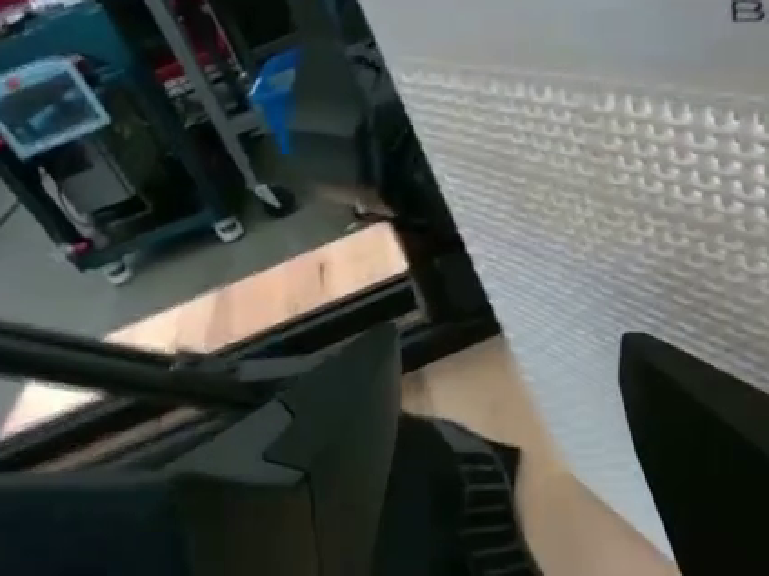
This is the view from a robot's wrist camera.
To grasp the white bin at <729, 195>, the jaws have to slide right.
